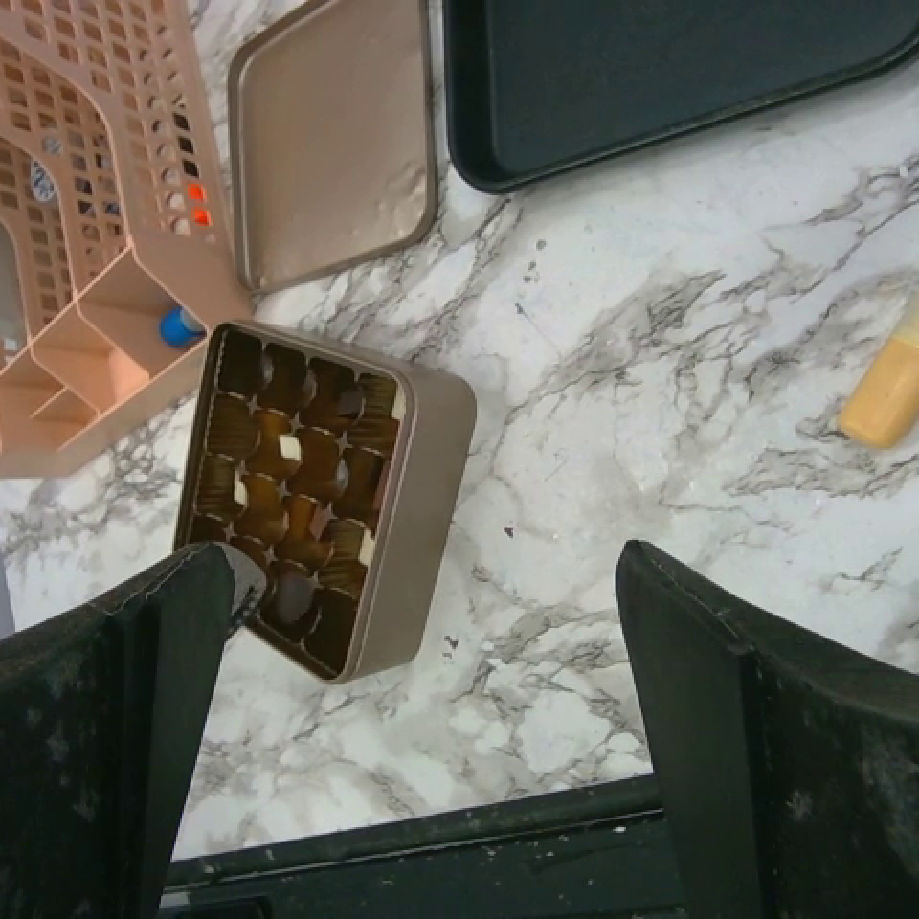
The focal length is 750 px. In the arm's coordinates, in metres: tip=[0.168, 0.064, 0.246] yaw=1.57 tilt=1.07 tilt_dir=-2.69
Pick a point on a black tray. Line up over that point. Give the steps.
Black tray: at (561, 85)
Where the gripper would land: (774, 520)
Offset right in the image ≈ -0.096 m
Offset up in the image ≈ 0.229 m
Image right, in the arm's axes = (cos(yaw), sin(yaw)) = (cos(1.57), sin(1.57)) = (0.001, 1.000)
Image up, in the arm's axes = (-sin(yaw), cos(yaw)) = (-1.000, 0.001)
Move = offset right × image right + offset up × image up = -0.096 × (0.001, 1.000) + 0.229 × (-1.000, 0.001) = (-0.229, -0.096) m
Target = tip + move = (0.168, 0.064) + (-0.229, -0.096) = (-0.061, -0.032) m
Distance to move = √((-0.229)² + (-0.096)²) = 0.248 m
Lined up already (within 0.02 m)? 0.248 ≥ 0.02, so no
